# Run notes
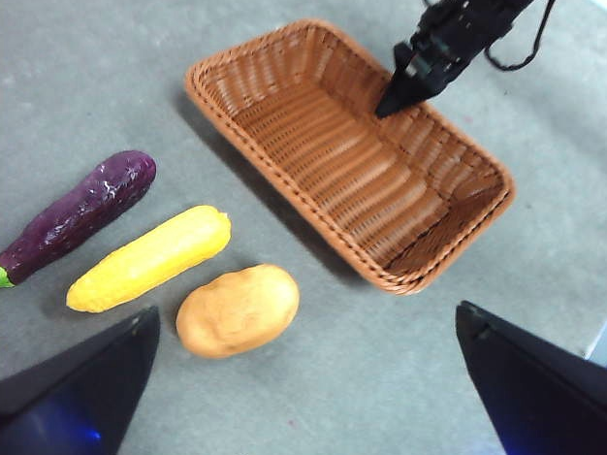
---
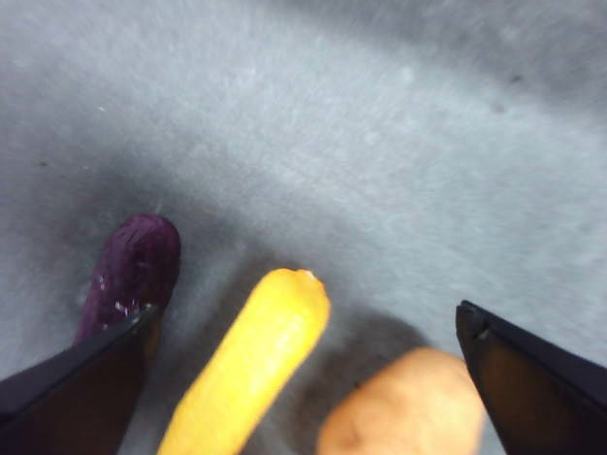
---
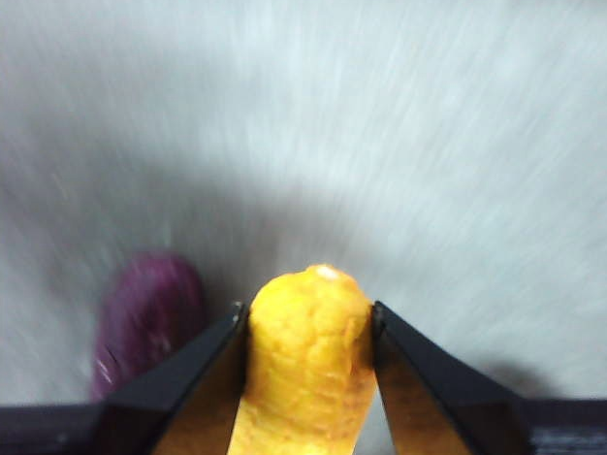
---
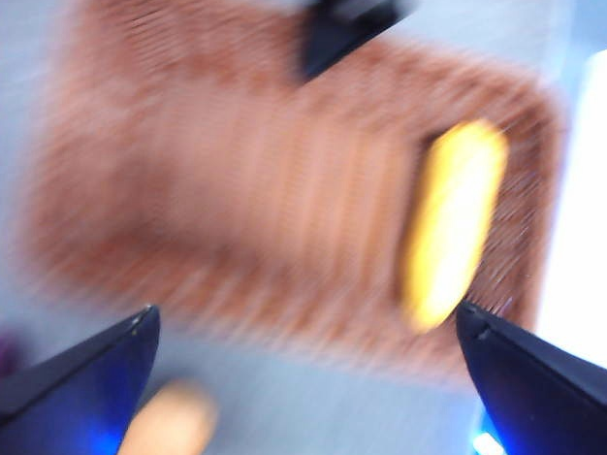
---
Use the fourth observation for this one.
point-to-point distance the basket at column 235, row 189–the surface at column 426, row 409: 23 cm
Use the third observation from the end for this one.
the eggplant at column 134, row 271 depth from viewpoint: 24 cm
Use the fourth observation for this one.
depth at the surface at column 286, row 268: 36 cm
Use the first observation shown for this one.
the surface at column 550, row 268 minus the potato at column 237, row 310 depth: 14 cm
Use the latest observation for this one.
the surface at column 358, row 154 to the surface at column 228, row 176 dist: 10 cm
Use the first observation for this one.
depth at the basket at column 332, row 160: 47 cm
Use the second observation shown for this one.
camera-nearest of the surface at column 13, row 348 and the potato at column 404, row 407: the potato at column 404, row 407
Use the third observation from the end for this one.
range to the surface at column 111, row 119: 30 cm
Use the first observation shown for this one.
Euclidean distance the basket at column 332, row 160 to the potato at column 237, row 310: 22 cm
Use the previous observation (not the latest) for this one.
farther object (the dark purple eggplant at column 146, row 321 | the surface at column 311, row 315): the dark purple eggplant at column 146, row 321
